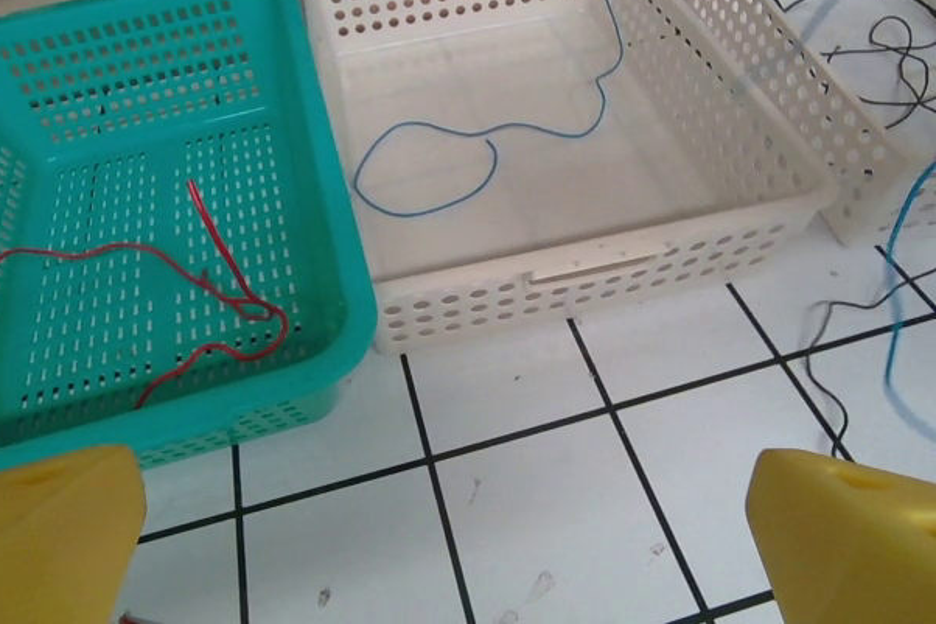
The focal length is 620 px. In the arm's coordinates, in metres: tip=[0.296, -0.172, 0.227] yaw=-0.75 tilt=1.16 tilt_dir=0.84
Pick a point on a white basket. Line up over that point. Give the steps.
White basket: at (593, 283)
Spot straight below the gripper: below the image
Gap right in the image ≈ 0.072 m
Gap up in the image ≈ 0.163 m
Image right, in the arm's axes = (cos(yaw), sin(yaw)) = (cos(-0.75), sin(-0.75)) = (0.732, -0.682)
Image up, in the arm's axes = (-sin(yaw), cos(yaw)) = (0.682, 0.732)
Move = gap right · image right + gap up · image up = 0.072 · (0.732, -0.682) + 0.163 · (0.682, 0.732) = (0.164, 0.070) m
Target = tip + move = (0.296, -0.172) + (0.164, 0.070) = (0.460, -0.102) m
Distance to move = √(0.164² + 0.070²) = 0.178 m
Lined up before the move (within 0.02 m)? 0.178 ≥ 0.02, so no
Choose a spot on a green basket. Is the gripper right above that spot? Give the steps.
Green basket: at (330, 251)
Spot straight below the gripper: below the image
Gap right in the image ≈ -0.059 m
Gap up in the image ≈ 0.154 m
Image right, in the arm's axes = (cos(yaw), sin(yaw)) = (cos(-0.75), sin(-0.75)) = (0.732, -0.682)
Image up, in the arm's axes = (-sin(yaw), cos(yaw)) = (0.682, 0.732)
Move = gap right · image right + gap up · image up = -0.059 · (0.732, -0.682) + 0.154 · (0.682, 0.732) = (0.062, 0.153) m
Target = tip + move = (0.296, -0.172) + (0.062, 0.153) = (0.358, -0.019) m
Distance to move = √(0.062² + 0.153²) = 0.165 m
Lined up (within 0.02 m)? 0.165 ≥ 0.02, so no
